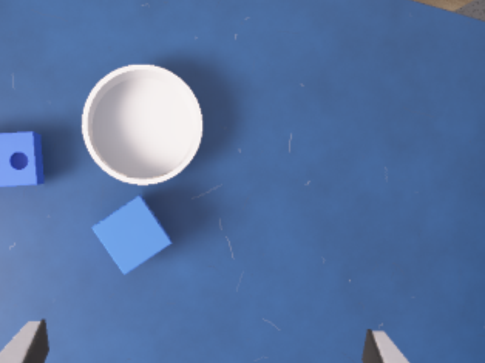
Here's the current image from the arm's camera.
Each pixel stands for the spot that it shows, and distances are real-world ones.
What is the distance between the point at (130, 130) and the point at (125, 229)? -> 10 centimetres
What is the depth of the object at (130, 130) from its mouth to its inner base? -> 3 centimetres
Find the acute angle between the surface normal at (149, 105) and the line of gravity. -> 0 deg
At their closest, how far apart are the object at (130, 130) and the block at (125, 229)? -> 1 centimetre
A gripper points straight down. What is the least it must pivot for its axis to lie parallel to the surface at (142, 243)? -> 90 deg
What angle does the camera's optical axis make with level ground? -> 80 deg
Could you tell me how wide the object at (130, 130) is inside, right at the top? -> 10 centimetres
